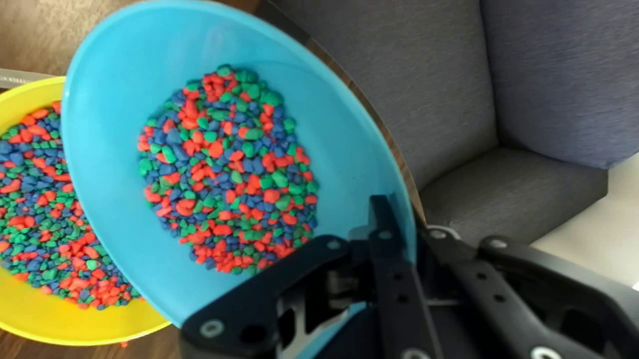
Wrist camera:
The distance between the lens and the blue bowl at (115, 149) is 19.3 centimetres.
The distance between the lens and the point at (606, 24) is 95.6 centimetres.
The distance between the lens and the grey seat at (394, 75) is 103.1 centimetres.
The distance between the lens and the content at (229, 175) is 21.7 centimetres.
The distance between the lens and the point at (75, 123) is 16.9 centimetres.
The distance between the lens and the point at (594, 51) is 98.6 centimetres.
